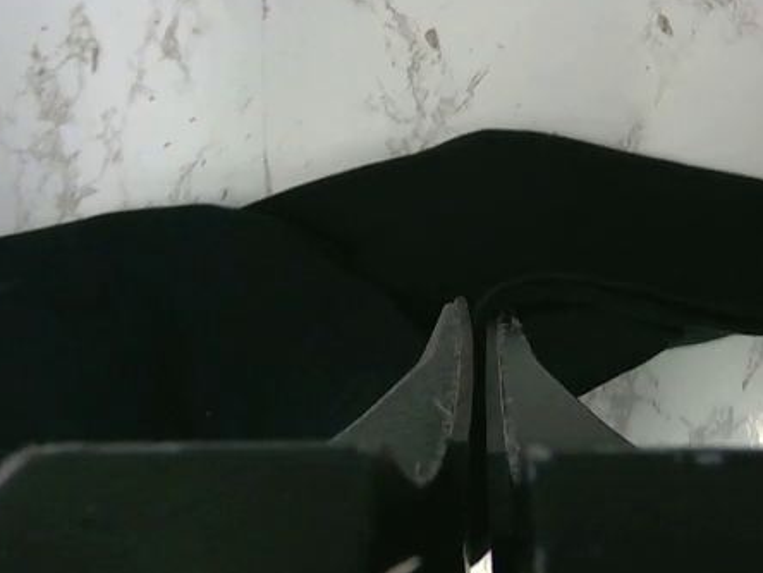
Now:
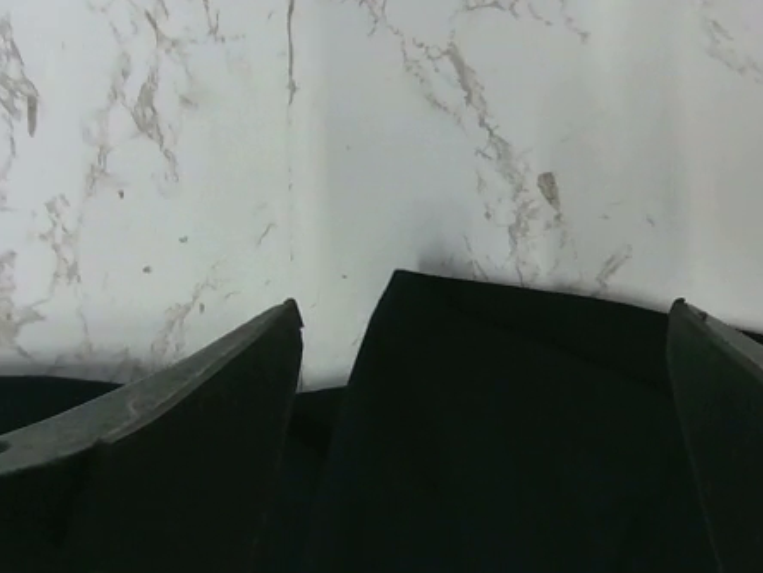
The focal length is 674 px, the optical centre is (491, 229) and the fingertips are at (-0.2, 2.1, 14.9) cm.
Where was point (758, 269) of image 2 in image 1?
[574, 63]
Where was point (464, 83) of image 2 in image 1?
out of view
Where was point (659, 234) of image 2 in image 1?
[506, 54]
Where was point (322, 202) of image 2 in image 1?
[284, 77]
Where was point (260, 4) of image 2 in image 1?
out of view
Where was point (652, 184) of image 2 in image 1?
[500, 23]
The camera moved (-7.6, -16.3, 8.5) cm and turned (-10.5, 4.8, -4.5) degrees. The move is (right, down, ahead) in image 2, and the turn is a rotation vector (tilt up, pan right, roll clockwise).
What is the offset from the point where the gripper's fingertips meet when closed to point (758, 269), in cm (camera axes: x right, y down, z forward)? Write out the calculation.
Match in image 1: (574, 63)
Lens distortion: small
Without the rotation = (574, 63) rotated by (10.5, -4.8, 4.5) degrees = (539, -68)
Parallax in y = -68 − 269 = -337 px
Pixels from centre = -68 − 229 = -297 px
Depth = (focal length × move down − pixels from centre × move ahead) / parallax = (674 × (-16.3) − (-297) × 8.5) / (-337) = (-10986.2 − (-2524.5)) / (-337) = -8461.7 / (-337) = 25.1 cm
Right of the camera = (x − centre x) × depth / focal length = (758 − 491) × 25.1 / 674 = 9.9 cm
Down from the camera = (y − centre y) × depth / focal length = (269 − 229) × 25.1 / 674 = 1.5 cm
From the fingertips = (right, down, depth) − fingertips = (9.9, 1.5, 25.1) − (-0.2, 2.1, 14.9) = (10.1, -0.6, 10.2) cm
Between the fingers? no
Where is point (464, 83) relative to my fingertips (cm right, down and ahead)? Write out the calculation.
Match in image 1: out of view, so can't triangulate
Estimated depth ≈ 27.8 cm
Right of the camera = (x − centre x) × depth / focal length = (464 − 491) × 27.8 / 674 = -1.1 cm
Down from the camera = (y − centre y) × depth / focal length = (83 − 229) × 27.8 / 674 = -6.0 cm
From the fingertips = (right, down, depth) − fingertips = (-1.1, -6.0, 27.8) − (-0.2, 2.1, 14.9) = (-0.9, -8.1, 12.9) cm
Between the fingers? no
